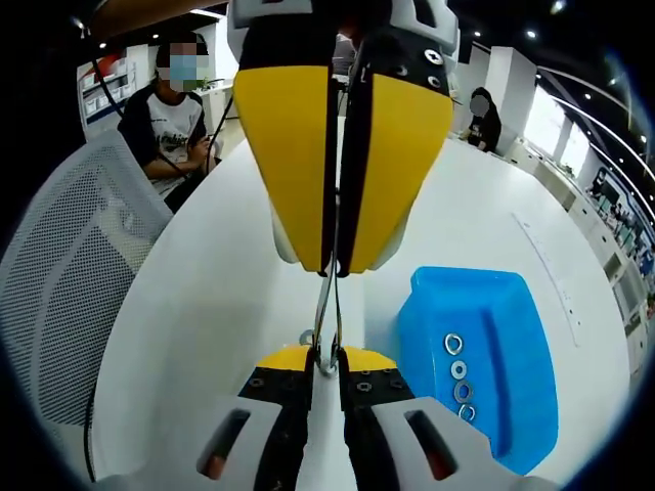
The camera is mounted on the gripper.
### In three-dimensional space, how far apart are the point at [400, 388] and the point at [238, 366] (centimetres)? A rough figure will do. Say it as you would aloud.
Eleven centimetres

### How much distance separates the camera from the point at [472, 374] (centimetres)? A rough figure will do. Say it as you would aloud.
Thirteen centimetres

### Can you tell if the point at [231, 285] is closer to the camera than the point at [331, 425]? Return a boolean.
False

